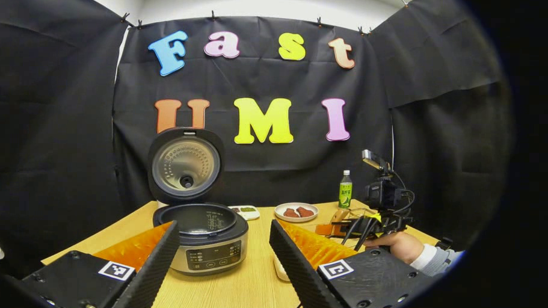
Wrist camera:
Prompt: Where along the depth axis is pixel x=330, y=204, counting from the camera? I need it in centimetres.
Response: 98.4 centimetres

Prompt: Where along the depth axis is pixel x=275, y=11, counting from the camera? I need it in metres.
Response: 1.070 metres

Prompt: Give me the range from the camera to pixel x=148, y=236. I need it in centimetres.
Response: 10.3 centimetres

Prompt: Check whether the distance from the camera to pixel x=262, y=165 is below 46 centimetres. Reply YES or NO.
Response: NO

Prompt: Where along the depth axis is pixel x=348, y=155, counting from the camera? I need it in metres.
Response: 1.183 metres

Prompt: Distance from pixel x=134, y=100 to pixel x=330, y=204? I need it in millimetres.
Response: 1299 millimetres

